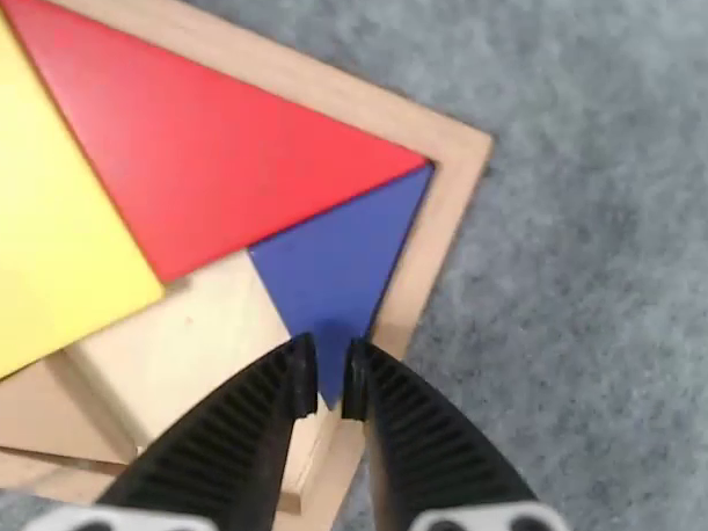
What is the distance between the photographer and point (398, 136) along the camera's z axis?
12.6 centimetres

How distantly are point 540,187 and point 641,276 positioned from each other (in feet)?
0.141

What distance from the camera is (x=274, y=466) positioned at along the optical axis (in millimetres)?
97

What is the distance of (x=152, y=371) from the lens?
0.135m

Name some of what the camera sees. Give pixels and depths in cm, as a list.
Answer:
- red triangle (202, 144): 11.9 cm
- yellow triangle (50, 248): 11.9 cm
- tray (446, 213): 13.2 cm
- blue triangle (341, 264): 13.1 cm

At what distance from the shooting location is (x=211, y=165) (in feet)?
0.394

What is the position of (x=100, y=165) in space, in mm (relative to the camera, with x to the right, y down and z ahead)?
(-56, -22, 117)

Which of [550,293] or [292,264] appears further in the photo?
[550,293]

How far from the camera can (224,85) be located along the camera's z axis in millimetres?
116

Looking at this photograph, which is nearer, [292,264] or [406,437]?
[406,437]

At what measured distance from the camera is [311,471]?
15.0 cm

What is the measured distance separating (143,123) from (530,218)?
10.0cm

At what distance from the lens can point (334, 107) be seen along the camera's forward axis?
12.2 centimetres

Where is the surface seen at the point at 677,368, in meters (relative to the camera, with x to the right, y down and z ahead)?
(0.101, 0.032, 0.162)

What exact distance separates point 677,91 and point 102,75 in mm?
143

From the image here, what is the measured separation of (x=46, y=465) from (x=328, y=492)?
0.238ft

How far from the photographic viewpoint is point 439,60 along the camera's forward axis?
13.0 centimetres

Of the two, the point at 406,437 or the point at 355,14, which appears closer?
the point at 406,437
